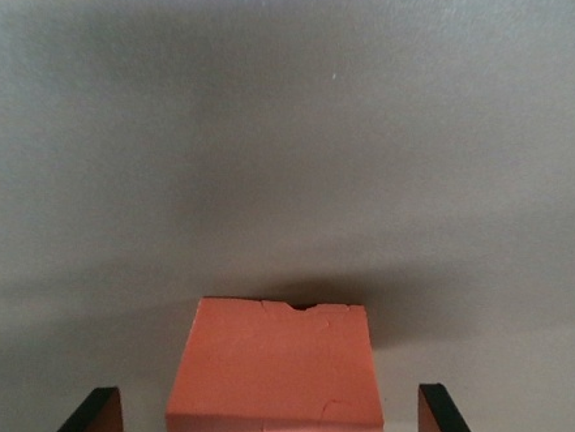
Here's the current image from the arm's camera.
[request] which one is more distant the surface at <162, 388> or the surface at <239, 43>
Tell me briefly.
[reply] The farther one is the surface at <162, 388>.
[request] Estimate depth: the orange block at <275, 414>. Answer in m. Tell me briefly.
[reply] Around 0.137 metres.
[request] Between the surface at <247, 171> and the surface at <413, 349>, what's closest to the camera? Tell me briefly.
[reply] The surface at <247, 171> is nearer the lens.
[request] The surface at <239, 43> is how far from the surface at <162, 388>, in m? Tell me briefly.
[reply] approx 0.141 metres
